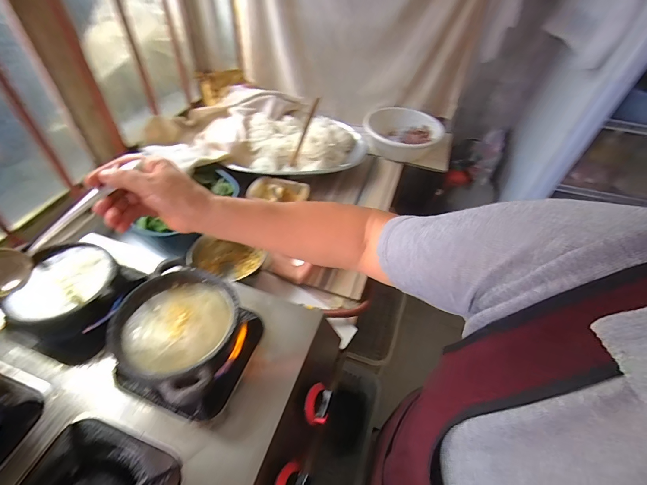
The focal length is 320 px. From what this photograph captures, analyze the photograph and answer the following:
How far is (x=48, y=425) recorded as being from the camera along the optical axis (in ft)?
1.41

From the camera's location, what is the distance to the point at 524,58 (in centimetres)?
123.1

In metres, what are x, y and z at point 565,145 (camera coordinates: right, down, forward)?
(0.847, -0.340, 1.121)

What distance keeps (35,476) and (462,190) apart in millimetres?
1411

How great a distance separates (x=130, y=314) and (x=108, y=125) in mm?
549

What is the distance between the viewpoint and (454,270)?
0.26 m

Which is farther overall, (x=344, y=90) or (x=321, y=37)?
(x=344, y=90)

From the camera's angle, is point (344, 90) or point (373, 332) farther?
point (373, 332)

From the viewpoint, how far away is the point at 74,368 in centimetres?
47.7

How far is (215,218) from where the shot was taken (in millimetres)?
367

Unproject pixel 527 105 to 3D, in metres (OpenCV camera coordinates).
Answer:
(0.953, -0.644, 1.498)

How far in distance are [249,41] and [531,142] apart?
1.10 metres

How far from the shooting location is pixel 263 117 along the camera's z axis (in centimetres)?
96.9

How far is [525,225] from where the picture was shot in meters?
0.22

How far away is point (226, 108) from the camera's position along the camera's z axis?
99.1 cm

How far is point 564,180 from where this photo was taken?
44.48 inches

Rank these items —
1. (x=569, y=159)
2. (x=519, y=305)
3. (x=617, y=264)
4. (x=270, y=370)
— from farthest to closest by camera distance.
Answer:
(x=569, y=159), (x=270, y=370), (x=519, y=305), (x=617, y=264)

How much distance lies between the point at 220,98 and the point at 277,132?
0.28 meters

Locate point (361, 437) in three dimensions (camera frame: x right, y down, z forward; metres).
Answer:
(0.125, 0.651, 1.067)

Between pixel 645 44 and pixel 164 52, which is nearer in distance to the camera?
pixel 645 44

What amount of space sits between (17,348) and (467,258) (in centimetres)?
64.5

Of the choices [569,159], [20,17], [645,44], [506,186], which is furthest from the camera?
[506,186]

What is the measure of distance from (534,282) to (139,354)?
46.0 centimetres
